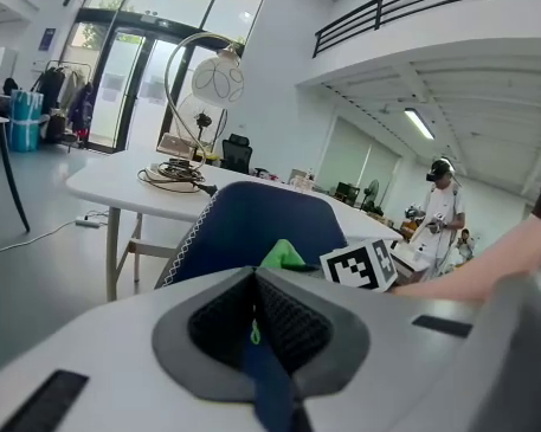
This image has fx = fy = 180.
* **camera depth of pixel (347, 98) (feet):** 11.2
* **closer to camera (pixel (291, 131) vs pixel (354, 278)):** pixel (354, 278)
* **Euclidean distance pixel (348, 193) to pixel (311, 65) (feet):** 9.5
